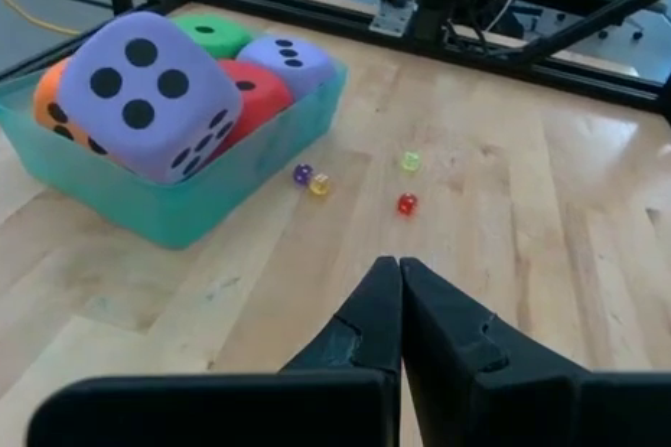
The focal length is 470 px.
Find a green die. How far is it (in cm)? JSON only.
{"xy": [217, 33], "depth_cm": 44.5}
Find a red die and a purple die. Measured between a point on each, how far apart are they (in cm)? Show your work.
Red die: at (266, 95), depth: about 37.0 cm
Purple die: at (150, 95), depth: about 28.6 cm
Difference in the image plane: about 5.8 cm
Depth difference = 37.0 - 28.6 = 8.4 cm
Total distance = sqrt(difference in the image plane^2 + depth difference^2) = sqrt(5.8^2 + 8.4^2) = 10.2 cm
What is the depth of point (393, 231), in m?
0.39
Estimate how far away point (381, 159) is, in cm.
46.8
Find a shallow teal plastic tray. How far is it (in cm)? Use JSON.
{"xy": [169, 214], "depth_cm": 31.1}
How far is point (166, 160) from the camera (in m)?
0.29
